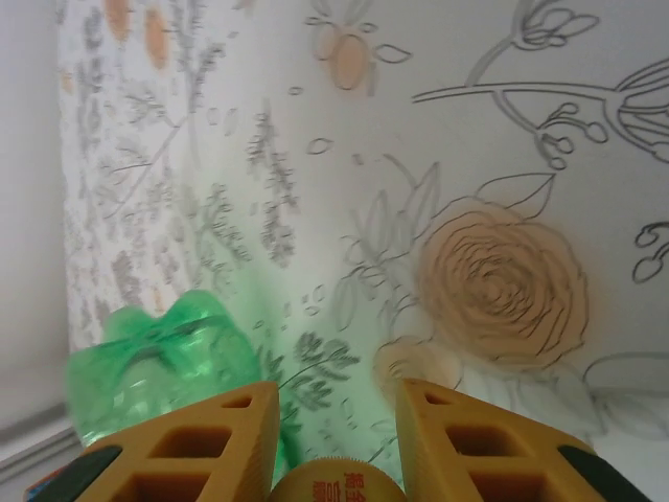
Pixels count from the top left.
(1) Estimate the camera's range to pixel (165, 23).
Solution: It's about 6.2 inches away.
(2) What depth does the camera see pixel (448, 134) at?
Solution: It's 3.5 inches away.
(3) which is nearer, pixel (470, 348) or pixel (549, 428)
Solution: It looks like pixel (549, 428) is nearer.
(4) Which of these is closer to the viewer: pixel (622, 67) or pixel (303, 92)?
Solution: Pixel (622, 67) is the nearer one.
(5) Quick check: how far is pixel (165, 23) from pixel (549, 428)?
Solution: Looks like 7.1 inches.
(6) Tell me the distance from the camera to pixel (511, 317).
Solution: 3.6 inches or so.
